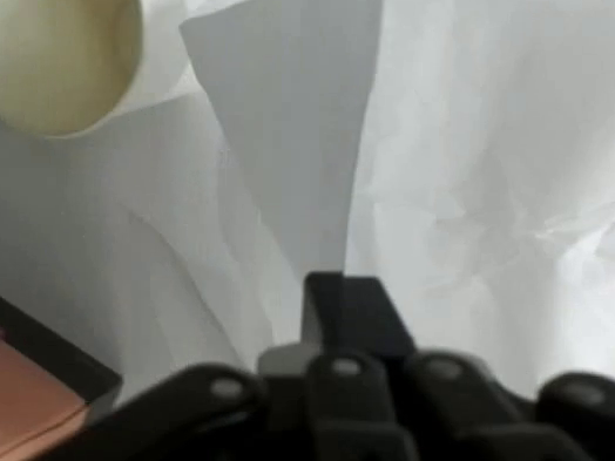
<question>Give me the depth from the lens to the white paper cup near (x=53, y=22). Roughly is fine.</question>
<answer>15 in</answer>
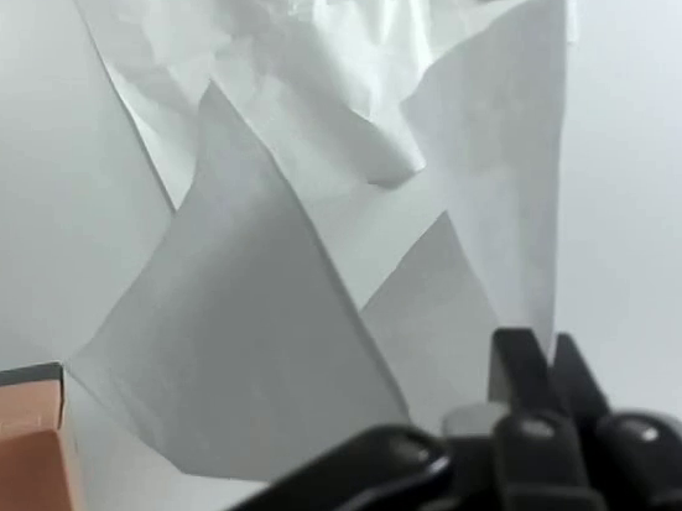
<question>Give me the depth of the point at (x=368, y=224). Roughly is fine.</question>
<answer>22 in</answer>
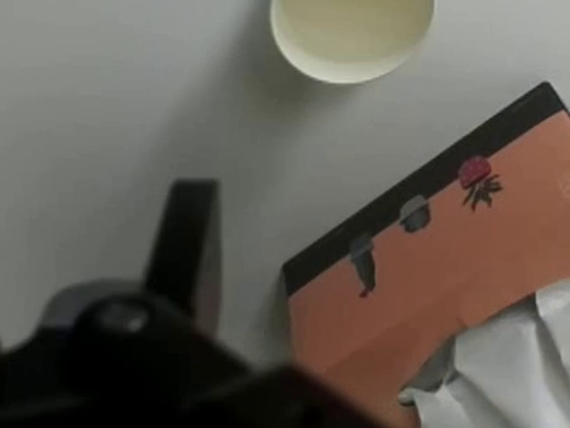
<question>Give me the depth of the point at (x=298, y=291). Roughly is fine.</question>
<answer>29 in</answer>
